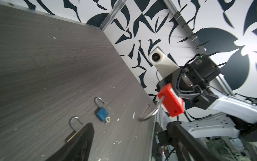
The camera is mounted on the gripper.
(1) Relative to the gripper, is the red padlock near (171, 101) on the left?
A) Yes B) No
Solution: B
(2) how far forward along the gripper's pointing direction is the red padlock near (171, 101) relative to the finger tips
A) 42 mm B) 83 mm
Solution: A
